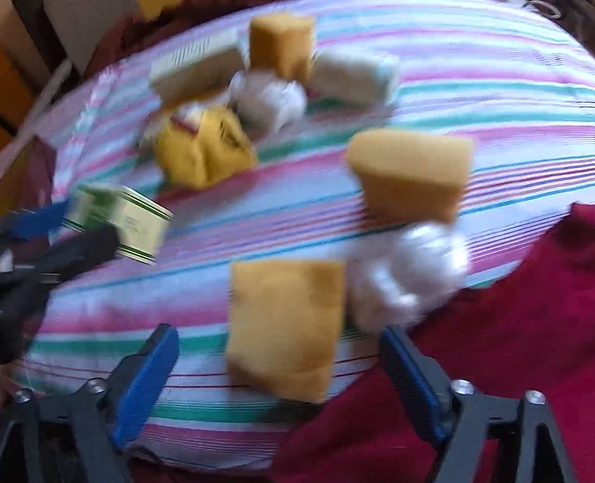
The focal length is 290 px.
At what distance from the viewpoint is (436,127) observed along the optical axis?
20.1 centimetres

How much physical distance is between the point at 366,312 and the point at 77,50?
1267mm

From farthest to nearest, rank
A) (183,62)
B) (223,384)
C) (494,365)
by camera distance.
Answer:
(183,62), (223,384), (494,365)

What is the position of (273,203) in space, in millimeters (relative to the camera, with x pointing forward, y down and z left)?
(200, -27, 17)

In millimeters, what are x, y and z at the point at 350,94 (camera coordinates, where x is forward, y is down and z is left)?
(207, -117, -44)

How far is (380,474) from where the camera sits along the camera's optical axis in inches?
4.01

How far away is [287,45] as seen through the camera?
194mm

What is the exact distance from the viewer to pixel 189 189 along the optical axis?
219 mm

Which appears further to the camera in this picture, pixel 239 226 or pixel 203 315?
pixel 239 226

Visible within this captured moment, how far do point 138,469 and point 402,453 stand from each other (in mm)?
190

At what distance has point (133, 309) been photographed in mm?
187

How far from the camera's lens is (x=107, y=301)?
194mm

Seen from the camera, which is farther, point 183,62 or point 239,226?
point 183,62

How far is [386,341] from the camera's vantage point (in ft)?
0.333

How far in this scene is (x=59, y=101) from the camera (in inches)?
16.56

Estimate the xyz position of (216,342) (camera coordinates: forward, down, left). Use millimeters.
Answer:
(168, 64, 51)

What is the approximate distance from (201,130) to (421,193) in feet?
0.500

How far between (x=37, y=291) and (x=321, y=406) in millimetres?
153

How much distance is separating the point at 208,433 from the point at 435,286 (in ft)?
0.518

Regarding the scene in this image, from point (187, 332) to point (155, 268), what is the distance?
58 mm

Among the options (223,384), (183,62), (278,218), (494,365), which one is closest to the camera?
(494,365)

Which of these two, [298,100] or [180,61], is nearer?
[298,100]

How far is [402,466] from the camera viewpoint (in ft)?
0.330
